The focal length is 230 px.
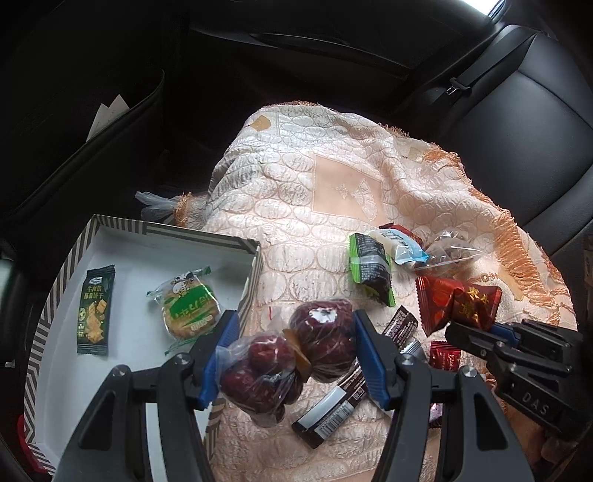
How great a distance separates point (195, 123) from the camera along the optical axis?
539 mm

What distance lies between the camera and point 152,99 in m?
0.293

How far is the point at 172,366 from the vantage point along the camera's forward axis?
0.067 m

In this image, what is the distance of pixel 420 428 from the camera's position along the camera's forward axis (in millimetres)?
42

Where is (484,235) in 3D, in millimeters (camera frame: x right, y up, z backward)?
(269, 27, -235)

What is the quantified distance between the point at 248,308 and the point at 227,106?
0.574 metres

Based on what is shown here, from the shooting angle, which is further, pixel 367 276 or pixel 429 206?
pixel 429 206

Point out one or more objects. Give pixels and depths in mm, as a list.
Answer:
- striped box [252,282]: 173 mm

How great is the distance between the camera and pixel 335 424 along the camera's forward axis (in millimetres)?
127

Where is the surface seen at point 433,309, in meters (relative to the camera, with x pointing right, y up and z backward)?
(0.107, -0.042, -0.147)

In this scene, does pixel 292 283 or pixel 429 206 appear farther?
pixel 429 206

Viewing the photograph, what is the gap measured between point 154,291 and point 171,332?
4.6 cm

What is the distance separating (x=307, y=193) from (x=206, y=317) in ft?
0.658

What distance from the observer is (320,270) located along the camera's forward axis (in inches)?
8.08

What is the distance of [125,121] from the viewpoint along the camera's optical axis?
0.791ft

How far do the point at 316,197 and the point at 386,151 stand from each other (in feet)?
0.622

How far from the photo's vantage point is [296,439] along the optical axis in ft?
0.413

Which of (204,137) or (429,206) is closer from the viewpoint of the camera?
(429,206)
